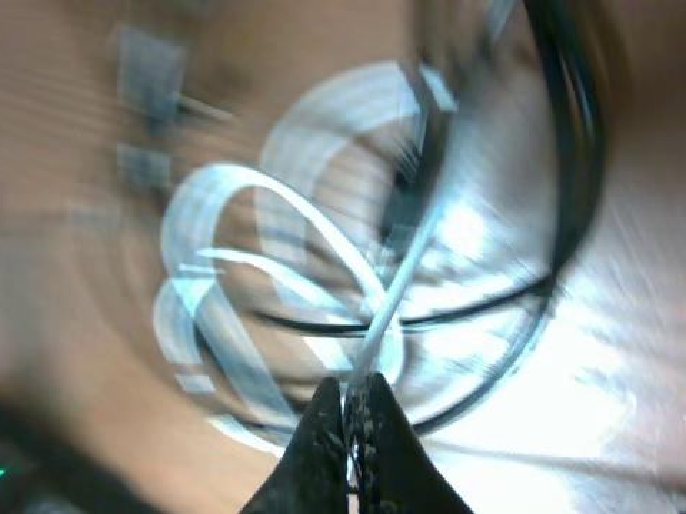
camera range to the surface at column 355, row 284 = 16.9 centimetres.
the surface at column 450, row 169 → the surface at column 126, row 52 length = 14.0 centimetres.
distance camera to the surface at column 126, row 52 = 18.4 centimetres.
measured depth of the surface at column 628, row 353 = 13.2 centimetres.
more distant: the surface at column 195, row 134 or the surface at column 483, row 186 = The surface at column 195, row 134.
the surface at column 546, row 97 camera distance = 12.0 centimetres.
